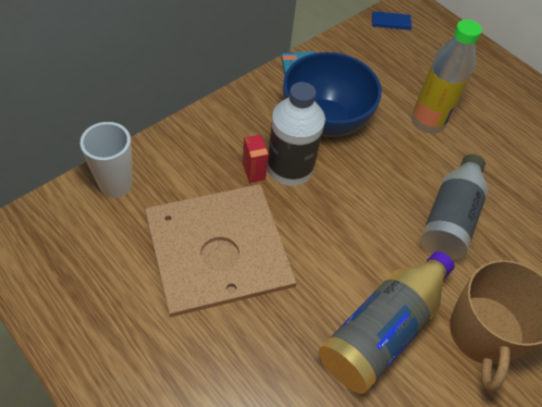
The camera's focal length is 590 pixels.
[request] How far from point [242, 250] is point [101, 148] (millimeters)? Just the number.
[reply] 223
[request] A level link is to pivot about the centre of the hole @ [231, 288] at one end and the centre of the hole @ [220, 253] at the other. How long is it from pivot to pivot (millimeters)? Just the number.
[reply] 49
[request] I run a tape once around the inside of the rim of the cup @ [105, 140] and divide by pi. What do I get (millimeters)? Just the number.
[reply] 52
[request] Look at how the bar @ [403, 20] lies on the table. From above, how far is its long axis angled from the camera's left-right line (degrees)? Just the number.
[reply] 4
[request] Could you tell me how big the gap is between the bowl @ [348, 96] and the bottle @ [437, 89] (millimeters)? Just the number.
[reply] 59
